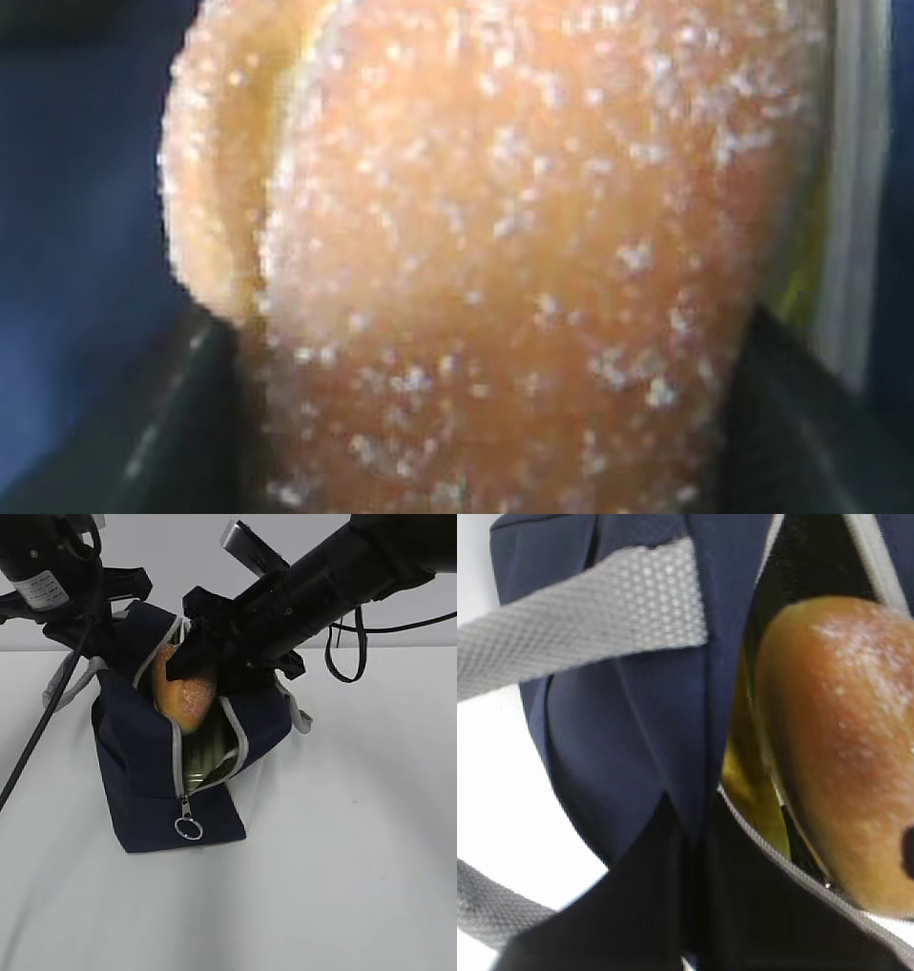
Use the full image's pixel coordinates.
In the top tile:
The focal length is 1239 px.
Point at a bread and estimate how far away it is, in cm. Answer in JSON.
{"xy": [500, 221], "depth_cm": 9.3}
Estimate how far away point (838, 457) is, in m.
0.087
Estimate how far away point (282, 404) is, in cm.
10.2
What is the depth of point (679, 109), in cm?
9.6
